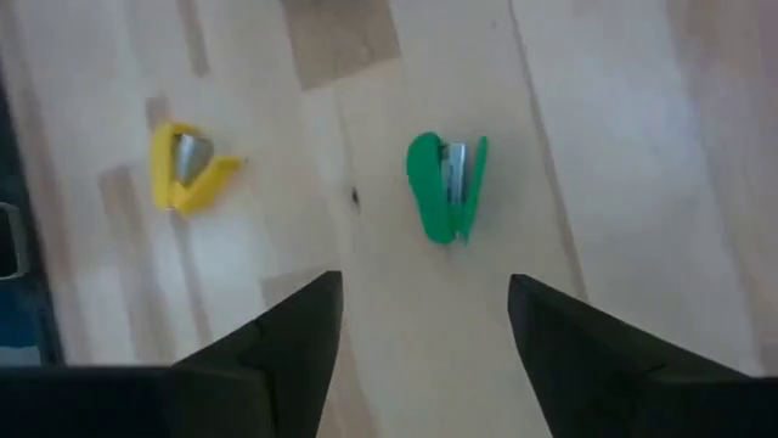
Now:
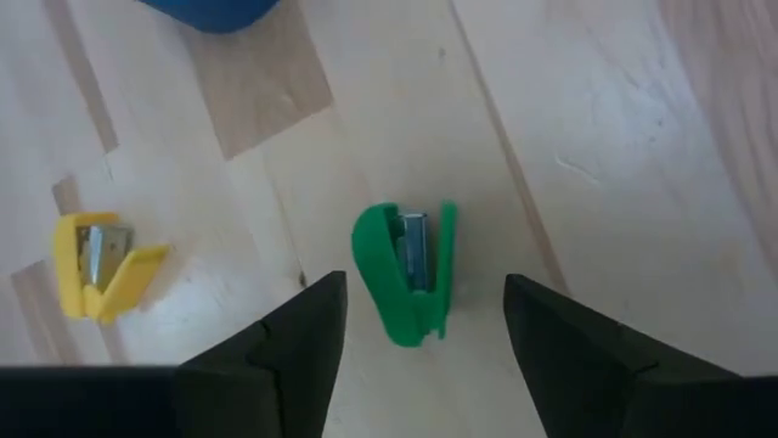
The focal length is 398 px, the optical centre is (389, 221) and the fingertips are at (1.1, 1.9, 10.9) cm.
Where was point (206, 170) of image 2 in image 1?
[282, 100]
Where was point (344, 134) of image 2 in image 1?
[406, 80]
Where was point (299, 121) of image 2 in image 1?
[371, 67]
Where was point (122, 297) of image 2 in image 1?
[199, 196]
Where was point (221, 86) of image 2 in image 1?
[307, 34]
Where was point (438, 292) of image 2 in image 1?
[468, 206]
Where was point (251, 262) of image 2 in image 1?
[312, 178]
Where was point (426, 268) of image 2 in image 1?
[461, 186]
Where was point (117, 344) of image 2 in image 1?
[185, 239]
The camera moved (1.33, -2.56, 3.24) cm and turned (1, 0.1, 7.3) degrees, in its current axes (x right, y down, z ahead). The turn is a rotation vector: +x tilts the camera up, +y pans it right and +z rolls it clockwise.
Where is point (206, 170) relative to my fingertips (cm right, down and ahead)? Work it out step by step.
In image 1: (282, 100)
Lens distortion: small
With the camera's turn undone = (282, 100) rotated by (-1, -0.1, -7.3) degrees = (268, 122)
Parallax in x = 268 - 206 = 62 px
Pixels from centre = 268 - 389 = -121 px
Depth = (focal length × move right - pixels from centre × move ahead) / parallax = (398 × 1.33 - (-121) × 3.24) / 62 = (529.34 - (-392.04)) / 62 = 921.38 / 62 = 14.9 cm
Right of the camera = (x - centre x) × depth / focal length = (206 - 389) × 14.9 / 398 = -6.9 cm
Down from the camera = (y - centre y) × depth / focal length = (170 - 221) × 14.9 / 398 = -1.9 cm
From the fingertips = (right, down, depth) - fingertips = (-6.9, -1.9, 14.9) - (1.1, 1.9, 10.9) = (-8.0, -3.8, 4.0) cm
Would the fingertips close on that exact spot? no
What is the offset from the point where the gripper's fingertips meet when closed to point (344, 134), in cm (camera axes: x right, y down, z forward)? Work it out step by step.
In image 1: (406, 80)
Lens distortion: small
With the camera's turn undone = (406, 80) rotated by (-1, -0.1, -7.3) degrees = (388, 87)
Parallax in y = 87 - 134 = -47 px
Pixels from centre = 87 - 221 = -134 px
Depth = (focal length × move down - pixels from centre × move ahead) / parallax = (398 × (-2.56) - (-134) × 3.24) / (-47) = (-1018.88 - (-434.16)) / (-47) = -584.72 / (-47) = 12.4 cm
Right of the camera = (x - centre x) × depth / focal length = (344 - 389) × 12.4 / 398 = -1.4 cm
Down from the camera = (y - centre y) × depth / focal length = (134 - 221) × 12.4 / 398 = -2.7 cm
From the fingertips = (right, down, depth) - fingertips = (-1.4, -2.7, 12.4) - (1.1, 1.9, 10.9) = (-2.5, -4.6, 1.5) cm
Would the fingertips close on that exact spot? no
